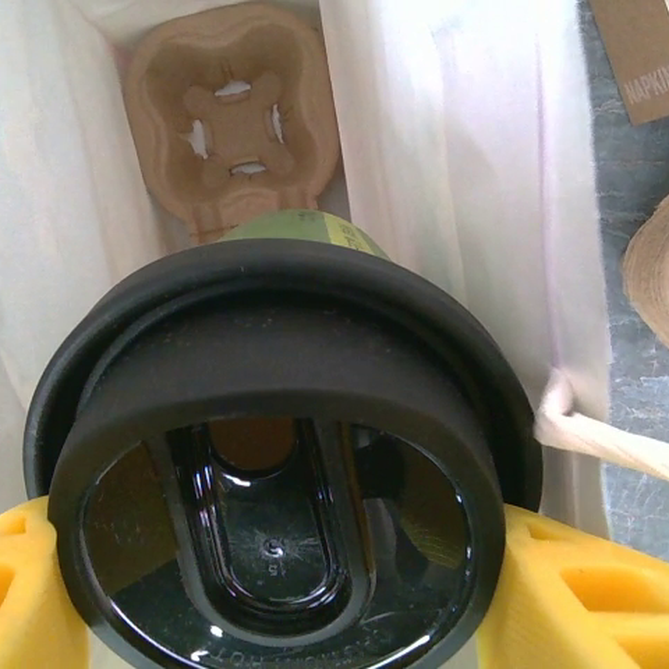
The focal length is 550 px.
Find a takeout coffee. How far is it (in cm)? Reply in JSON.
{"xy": [269, 446], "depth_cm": 8.0}
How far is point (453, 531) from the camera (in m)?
0.08
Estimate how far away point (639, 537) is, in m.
0.36
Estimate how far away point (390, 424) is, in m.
0.07
